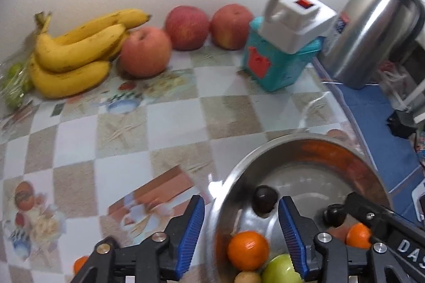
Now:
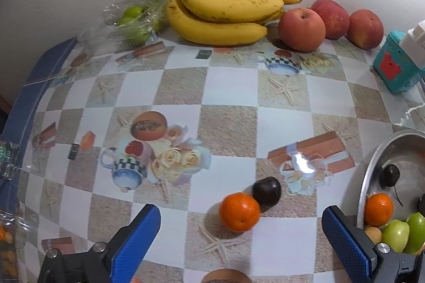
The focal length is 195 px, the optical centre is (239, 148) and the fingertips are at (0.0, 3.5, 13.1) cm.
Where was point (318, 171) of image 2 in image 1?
[162, 218]
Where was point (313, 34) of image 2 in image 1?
[150, 55]
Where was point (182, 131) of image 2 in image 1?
[44, 198]
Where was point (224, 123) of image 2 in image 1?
[70, 184]
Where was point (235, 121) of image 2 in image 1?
[78, 180]
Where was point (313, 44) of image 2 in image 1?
[154, 66]
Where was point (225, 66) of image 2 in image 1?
[71, 120]
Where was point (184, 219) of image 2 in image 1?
[63, 281]
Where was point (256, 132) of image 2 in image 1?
[95, 188]
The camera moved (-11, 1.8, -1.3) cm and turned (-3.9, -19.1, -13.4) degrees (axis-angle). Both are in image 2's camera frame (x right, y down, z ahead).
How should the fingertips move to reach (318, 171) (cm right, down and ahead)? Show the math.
Match in image 1: (162, 218)
Lens distortion: too large to triangulate
Depth ≈ 19.6 cm
Right of the camera ≈ 8.4 cm
Down from the camera ≈ 2.4 cm
Offset = (right, down, depth) - fingertips = (8.4, 2.4, 19.6) - (0.0, 3.5, 13.1) = (8.4, -1.1, 6.5) cm
Between the fingers? no
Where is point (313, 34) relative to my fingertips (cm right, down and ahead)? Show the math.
Match in image 1: (150, 55)
Lens distortion: too large to triangulate
Depth ≈ 22.1 cm
Right of the camera ≈ 10.2 cm
Down from the camera ≈ -15.7 cm
Offset = (right, down, depth) - fingertips = (10.2, -15.7, 22.1) - (0.0, 3.5, 13.1) = (10.2, -19.2, 9.0) cm
Between the fingers? no
